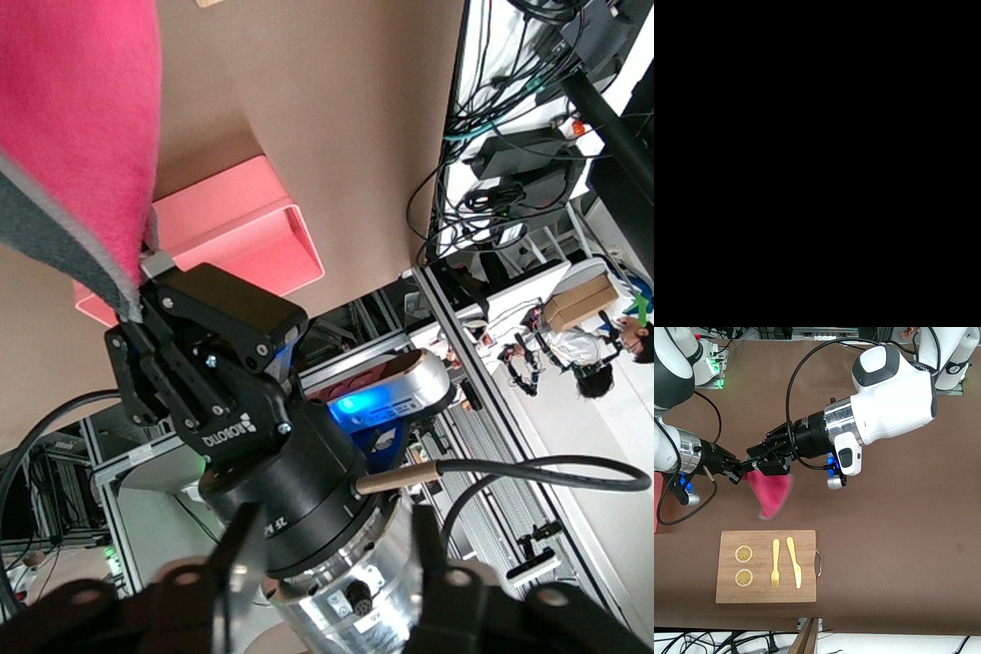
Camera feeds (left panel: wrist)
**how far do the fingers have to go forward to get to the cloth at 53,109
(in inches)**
2.2 inches

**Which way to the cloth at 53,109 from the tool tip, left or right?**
Left

